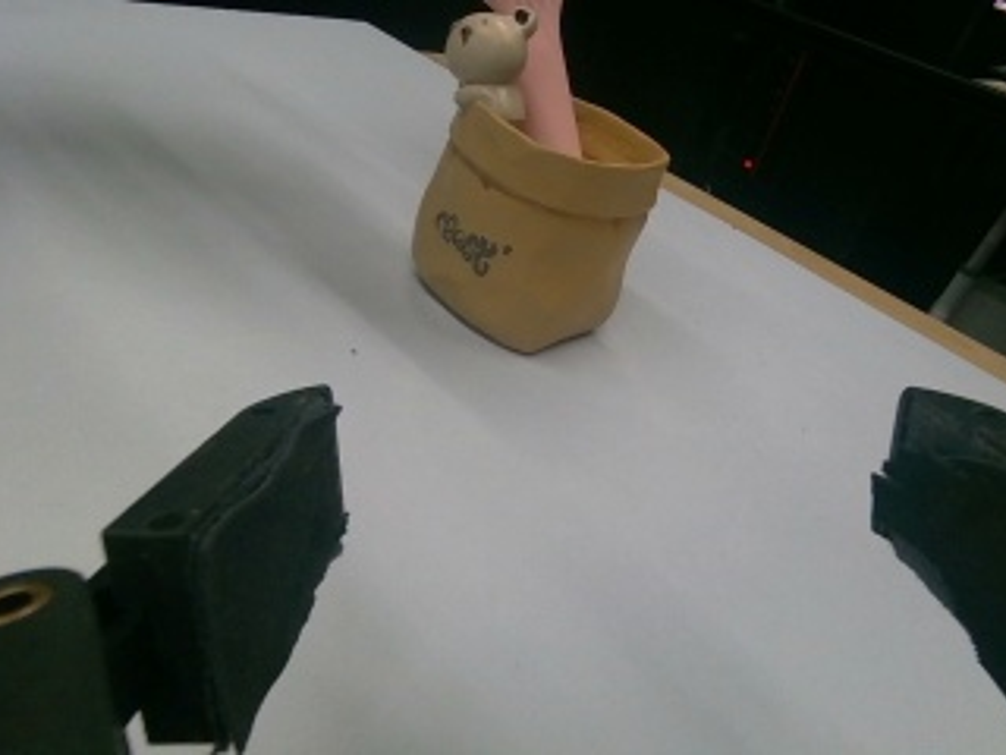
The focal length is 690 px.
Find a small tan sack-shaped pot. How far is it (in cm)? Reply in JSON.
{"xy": [532, 212], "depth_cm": 22.6}
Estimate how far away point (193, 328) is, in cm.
21.8
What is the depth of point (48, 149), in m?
0.28
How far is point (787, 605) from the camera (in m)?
0.19
